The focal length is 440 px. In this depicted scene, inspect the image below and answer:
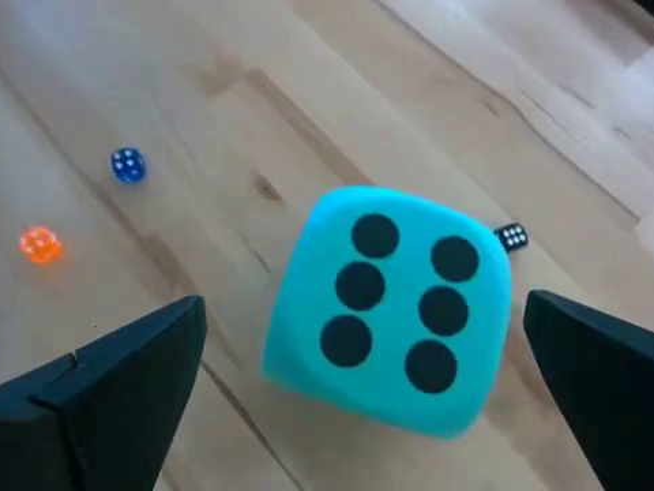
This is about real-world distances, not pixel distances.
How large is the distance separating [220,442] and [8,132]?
0.695ft

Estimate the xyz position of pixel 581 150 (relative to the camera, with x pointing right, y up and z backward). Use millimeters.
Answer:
(151, 56, -259)

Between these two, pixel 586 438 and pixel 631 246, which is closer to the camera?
pixel 586 438

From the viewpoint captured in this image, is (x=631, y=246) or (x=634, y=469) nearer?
(x=634, y=469)

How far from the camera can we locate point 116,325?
225 millimetres

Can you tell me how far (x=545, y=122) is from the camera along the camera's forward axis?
265 mm

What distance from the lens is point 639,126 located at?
0.265m

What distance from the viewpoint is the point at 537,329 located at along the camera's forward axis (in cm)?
10.3

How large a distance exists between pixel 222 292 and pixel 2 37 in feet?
0.717

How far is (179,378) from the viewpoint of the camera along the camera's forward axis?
0.303 feet

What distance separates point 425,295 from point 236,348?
11.3cm

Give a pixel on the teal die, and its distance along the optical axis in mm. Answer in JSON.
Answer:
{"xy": [387, 310], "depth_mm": 149}

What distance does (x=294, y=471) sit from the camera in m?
0.207

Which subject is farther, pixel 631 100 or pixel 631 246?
pixel 631 100

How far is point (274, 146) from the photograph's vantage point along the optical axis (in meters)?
0.257

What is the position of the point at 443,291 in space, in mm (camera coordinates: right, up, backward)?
(40, -16, -151)

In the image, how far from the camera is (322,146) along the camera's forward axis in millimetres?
257

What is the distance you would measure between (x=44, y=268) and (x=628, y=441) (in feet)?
0.840
